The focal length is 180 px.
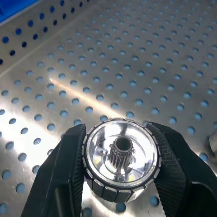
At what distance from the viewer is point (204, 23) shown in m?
0.239

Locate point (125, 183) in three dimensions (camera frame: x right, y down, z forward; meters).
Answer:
(0.007, 0.031, 0.074)

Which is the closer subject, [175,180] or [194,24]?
[175,180]

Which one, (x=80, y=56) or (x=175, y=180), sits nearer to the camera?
(x=175, y=180)

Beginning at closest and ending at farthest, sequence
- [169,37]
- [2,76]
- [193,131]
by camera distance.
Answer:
[193,131], [2,76], [169,37]

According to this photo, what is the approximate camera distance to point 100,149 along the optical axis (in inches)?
3.36

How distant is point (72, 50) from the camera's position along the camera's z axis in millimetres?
206

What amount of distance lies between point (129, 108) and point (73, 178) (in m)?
0.112

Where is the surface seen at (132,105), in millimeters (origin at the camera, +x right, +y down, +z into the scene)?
(22, -3, 166)

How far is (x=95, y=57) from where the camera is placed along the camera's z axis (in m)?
0.200

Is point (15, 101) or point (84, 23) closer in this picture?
point (15, 101)

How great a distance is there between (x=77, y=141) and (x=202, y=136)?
0.377 ft

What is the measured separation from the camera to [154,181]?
0.088m

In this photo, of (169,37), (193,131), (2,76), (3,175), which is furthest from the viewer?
(169,37)

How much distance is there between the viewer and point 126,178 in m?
0.078

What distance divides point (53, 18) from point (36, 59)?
0.051 meters

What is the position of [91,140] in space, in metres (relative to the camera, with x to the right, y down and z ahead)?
(-0.008, 0.015, 0.083)

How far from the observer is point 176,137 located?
0.080 m

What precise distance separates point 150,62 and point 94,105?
0.270ft

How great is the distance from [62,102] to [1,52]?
0.077 meters

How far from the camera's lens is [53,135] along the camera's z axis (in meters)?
0.146

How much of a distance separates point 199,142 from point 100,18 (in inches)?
7.68

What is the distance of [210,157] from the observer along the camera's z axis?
0.141 metres
